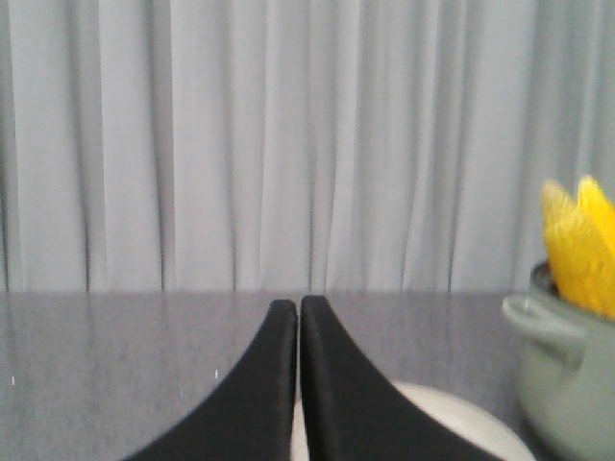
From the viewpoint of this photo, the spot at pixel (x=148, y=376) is 52.1 centimetres away.
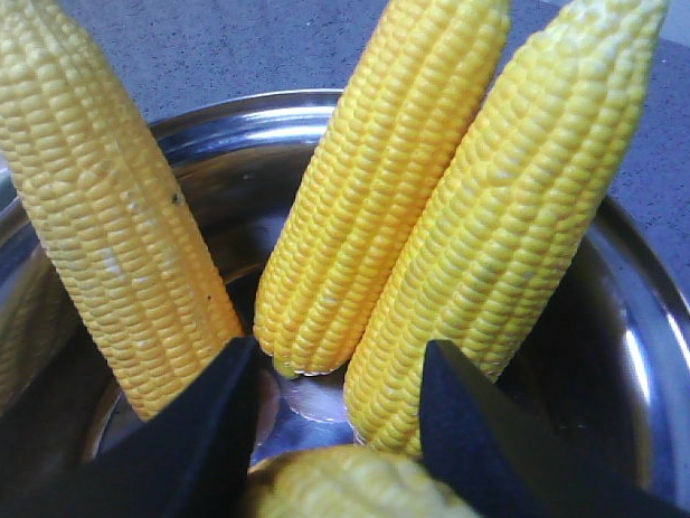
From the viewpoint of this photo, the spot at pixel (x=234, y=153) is 23.1 centimetres away.
